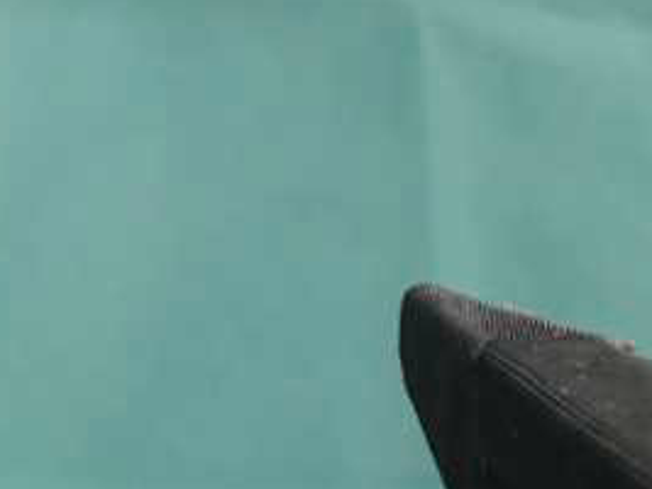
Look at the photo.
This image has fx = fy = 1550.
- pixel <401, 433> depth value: 0.503m
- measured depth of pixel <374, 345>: 0.523m
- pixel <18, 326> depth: 0.505m
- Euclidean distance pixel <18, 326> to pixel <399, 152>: 0.161m
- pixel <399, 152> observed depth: 0.583m
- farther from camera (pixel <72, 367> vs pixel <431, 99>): pixel <431, 99>
